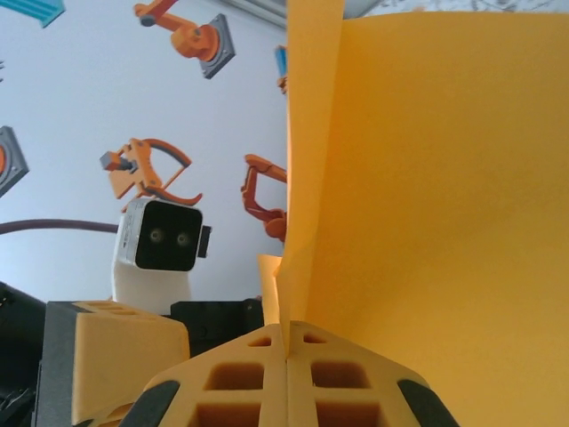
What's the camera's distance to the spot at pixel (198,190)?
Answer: 67.7 cm.
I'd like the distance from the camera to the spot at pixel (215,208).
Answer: 69.2 cm.
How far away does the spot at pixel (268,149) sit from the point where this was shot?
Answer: 72.0 cm.
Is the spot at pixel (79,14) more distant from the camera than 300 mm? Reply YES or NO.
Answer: YES.
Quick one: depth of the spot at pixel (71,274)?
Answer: 61.0 cm.
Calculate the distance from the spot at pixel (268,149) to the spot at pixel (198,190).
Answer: 16.4 cm.
